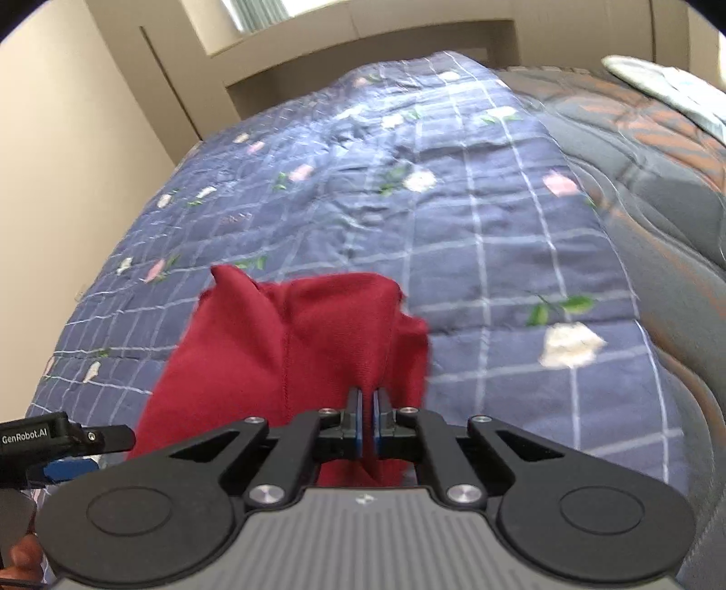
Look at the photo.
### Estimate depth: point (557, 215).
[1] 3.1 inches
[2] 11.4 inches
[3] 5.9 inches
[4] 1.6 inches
[2] 11.4 inches

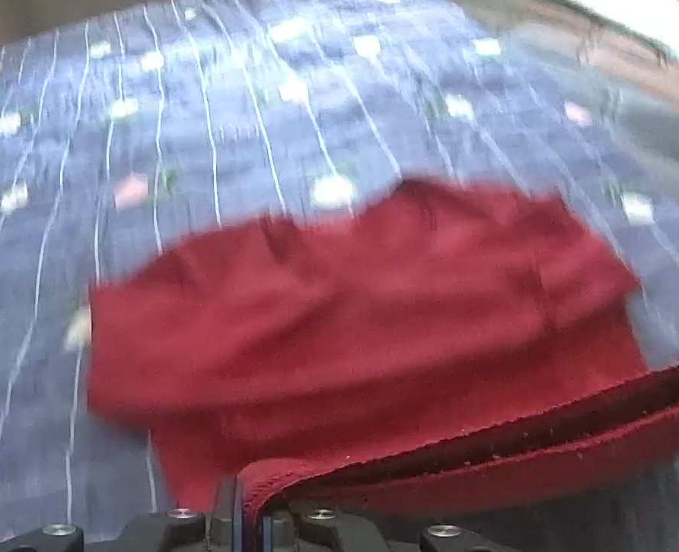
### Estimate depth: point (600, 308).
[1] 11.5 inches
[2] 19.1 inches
[2] 19.1 inches

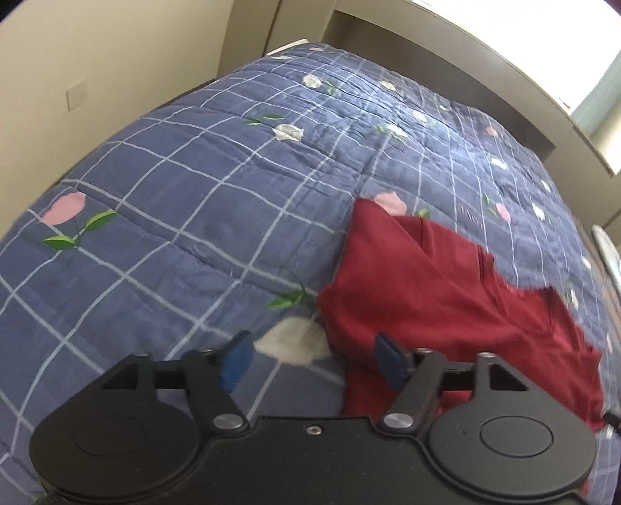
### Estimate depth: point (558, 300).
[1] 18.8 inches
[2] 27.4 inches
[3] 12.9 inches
[3] 12.9 inches

